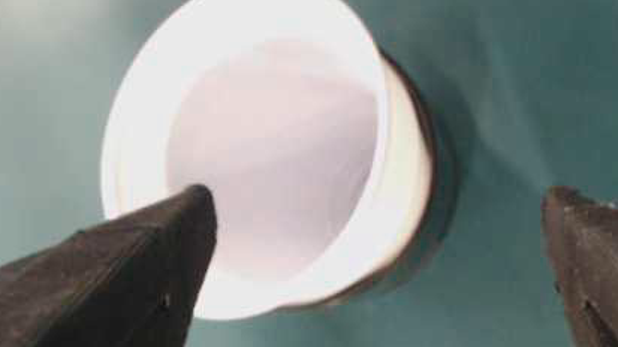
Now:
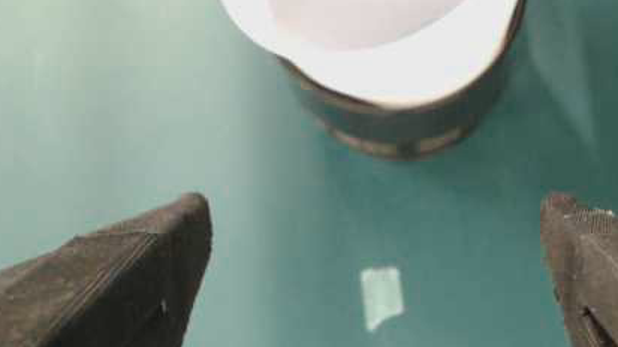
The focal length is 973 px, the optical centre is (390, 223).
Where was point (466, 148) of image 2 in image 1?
[443, 254]
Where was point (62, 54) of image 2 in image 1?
hidden
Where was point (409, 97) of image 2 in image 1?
[345, 280]
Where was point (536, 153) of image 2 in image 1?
[516, 238]
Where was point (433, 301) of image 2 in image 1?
out of view
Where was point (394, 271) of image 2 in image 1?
out of view
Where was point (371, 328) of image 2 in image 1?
out of view
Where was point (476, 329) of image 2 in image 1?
out of view
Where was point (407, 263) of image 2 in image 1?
out of view
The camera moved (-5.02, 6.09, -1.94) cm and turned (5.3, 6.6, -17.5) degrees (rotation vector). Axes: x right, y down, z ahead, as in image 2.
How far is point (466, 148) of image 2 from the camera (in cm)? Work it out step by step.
In image 1: (443, 254)
Lens distortion: small
With the camera's turn undone = (443, 254) rotated by (-5.3, -6.6, 17.5) degrees = (307, 341)
Shift in y = 341 - 148 = 193 px
Pixels from centre = 341 - 223 = 118 px
Depth = (focal length * move down - pixels from centre * move ahead) / shift = (973 * 6.09 - 118 * (-1.94)) / 193 = (5925.57 - (-228.92)) / 193 = 6154.49 / 193 = 31.9 cm
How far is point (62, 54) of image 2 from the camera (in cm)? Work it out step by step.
In image 1: hidden, so can't triangulate
Depth by eye ~ 33.0 cm
